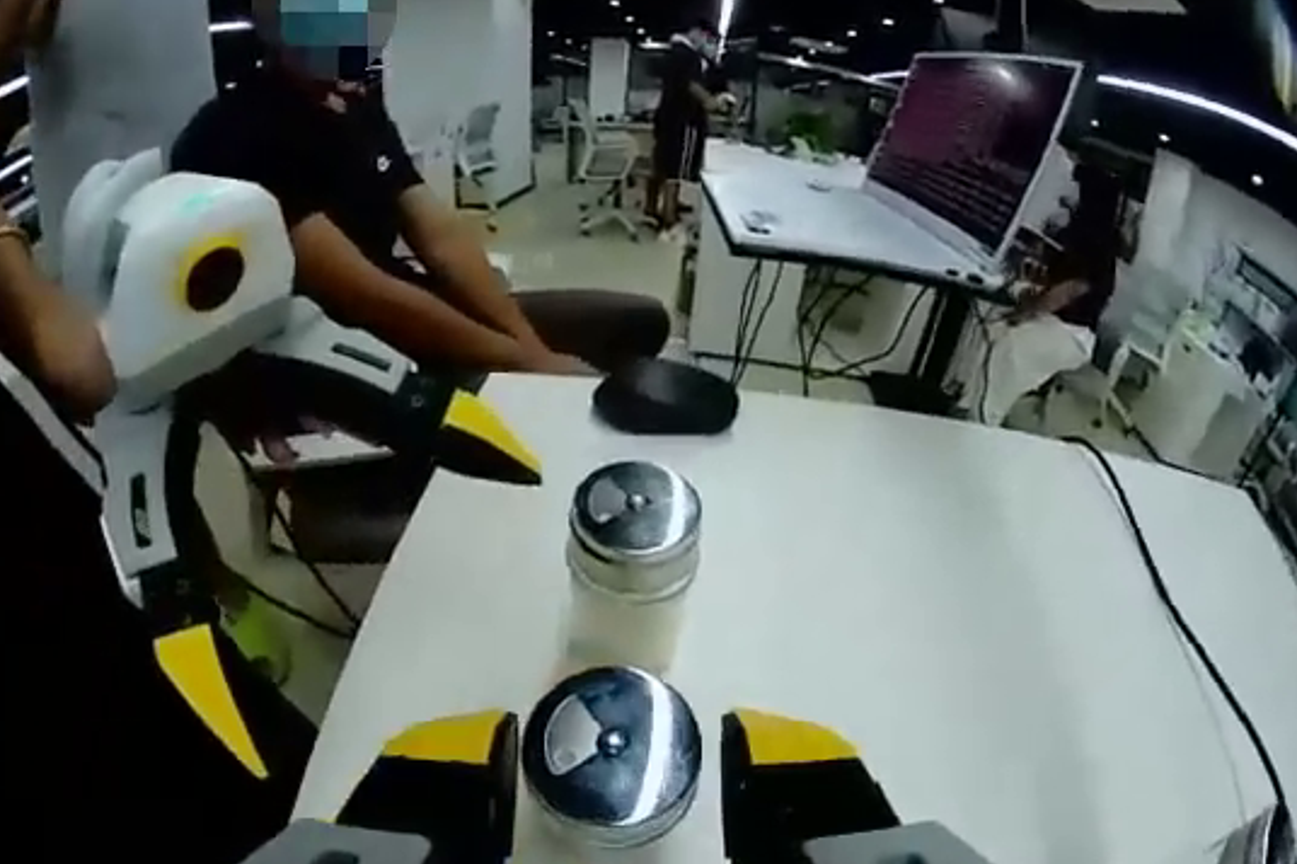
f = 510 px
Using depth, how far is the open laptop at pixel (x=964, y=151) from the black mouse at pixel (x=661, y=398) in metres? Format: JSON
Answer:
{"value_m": 0.438}
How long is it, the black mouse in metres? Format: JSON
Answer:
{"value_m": 0.102}
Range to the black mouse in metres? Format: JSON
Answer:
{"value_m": 0.344}
